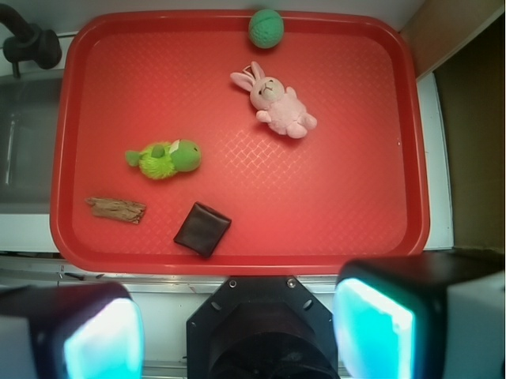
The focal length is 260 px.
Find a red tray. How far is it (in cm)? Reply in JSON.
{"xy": [236, 256], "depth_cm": 27.4}
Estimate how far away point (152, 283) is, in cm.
27.0
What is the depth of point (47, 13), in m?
0.28
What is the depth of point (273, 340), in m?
0.19
